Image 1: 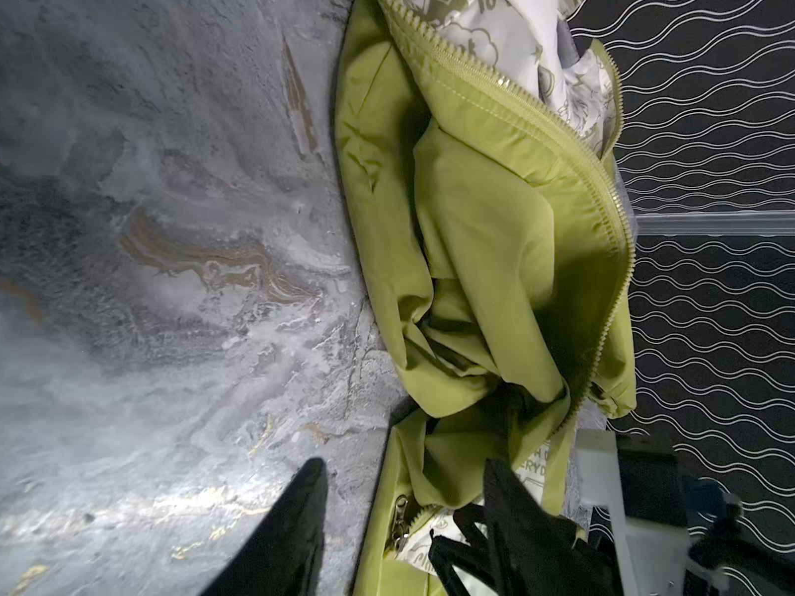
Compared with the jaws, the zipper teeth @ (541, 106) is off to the right.
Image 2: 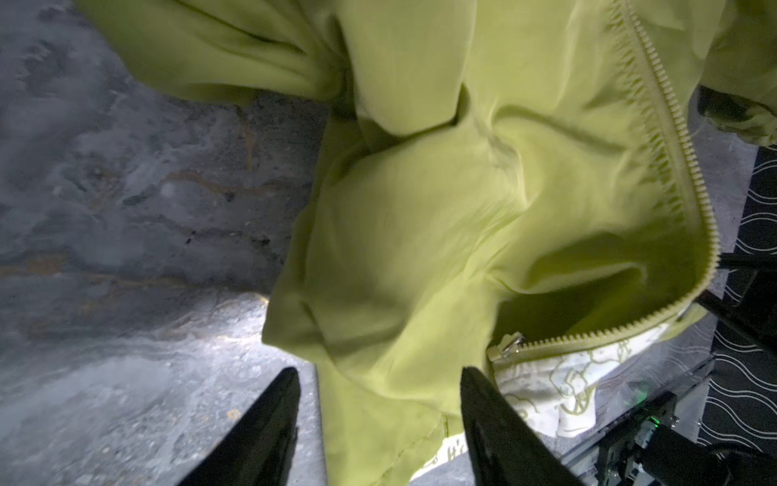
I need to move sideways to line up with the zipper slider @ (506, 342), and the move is 3 in to the right.
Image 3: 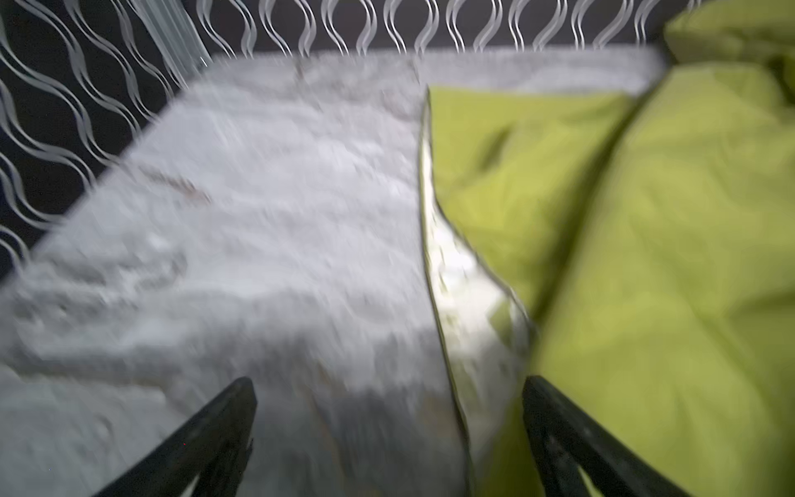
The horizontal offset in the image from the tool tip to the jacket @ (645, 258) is 5 in to the right.
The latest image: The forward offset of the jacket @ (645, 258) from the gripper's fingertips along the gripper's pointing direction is 2 in.
